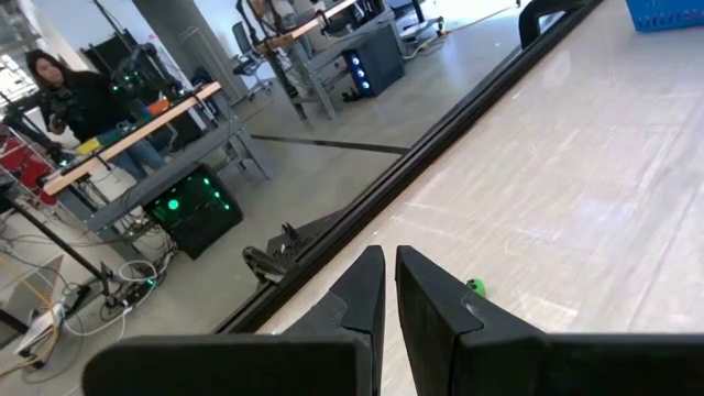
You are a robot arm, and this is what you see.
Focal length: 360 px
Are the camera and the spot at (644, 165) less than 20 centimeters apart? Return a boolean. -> False
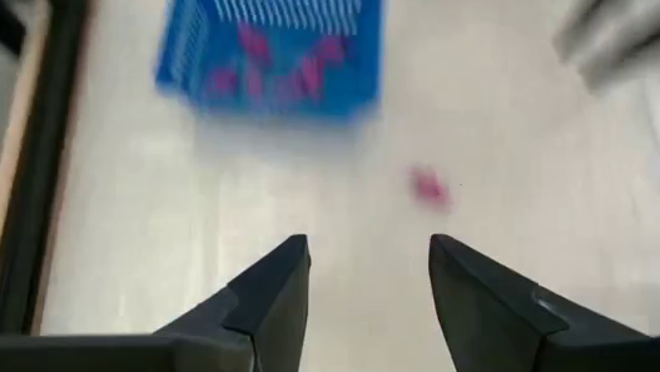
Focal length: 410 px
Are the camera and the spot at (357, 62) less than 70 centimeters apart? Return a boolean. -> True
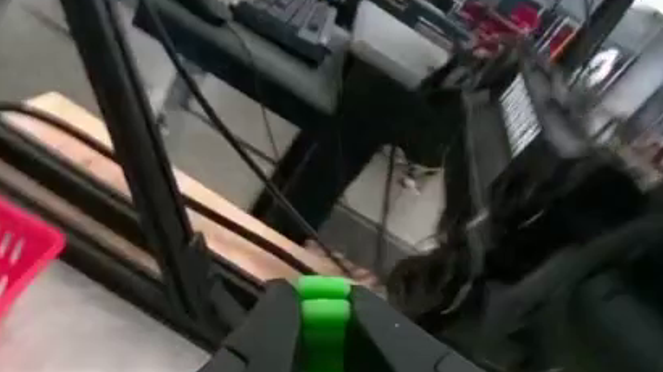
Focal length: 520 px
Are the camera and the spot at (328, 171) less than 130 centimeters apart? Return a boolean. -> True
